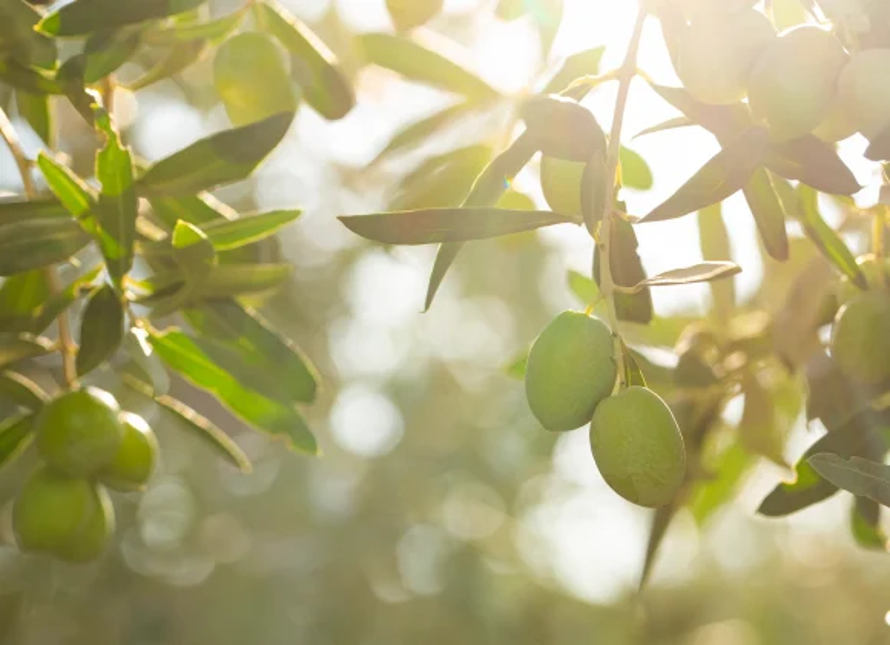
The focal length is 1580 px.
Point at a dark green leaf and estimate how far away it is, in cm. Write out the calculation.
Location: (450, 223)
Endpoints: (349, 226), (576, 220)
Apparent size = sqrt((576 - 349)^2 + (226 - 220)^2) = 227 px
Actual size: about 4.5 cm
Distance = focal length * actual size / apparent size = 1580 * 4.5 / 227 = 31.3 cm
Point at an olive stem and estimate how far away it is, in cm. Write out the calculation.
Location: (609, 181)
Endpoints: (619, 378), (640, 3)
Apparent size = sqrt((640 - 619)^2 + (378 - 3)^2) = 376 px
Actual size: about 7.5 cm
Distance = focal length * actual size / apparent size = 1580 * 7.5 / 376 = 31.5 cm
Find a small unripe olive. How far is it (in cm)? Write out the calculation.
Location: (639, 447)
Endpoints: (620, 392), (660, 506)
Apparent size = sqrt((660 - 620)^2 + (506 - 392)^2) = 121 px
Actual size: about 2.3 cm
Distance = focal length * actual size / apparent size = 1580 * 2.3 / 121 = 30.0 cm
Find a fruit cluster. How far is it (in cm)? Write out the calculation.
Location: (609, 415)
Endpoints: (543, 330), (672, 498)
Apparent size = sqrt((672 - 543)^2 + (498 - 330)^2) = 212 px
Actual size: about 4.1 cm
Distance = focal length * actual size / apparent size = 1580 * 4.1 / 212 = 30.6 cm
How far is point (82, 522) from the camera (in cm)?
39.4
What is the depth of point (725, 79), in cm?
30.9
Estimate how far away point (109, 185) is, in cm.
36.8
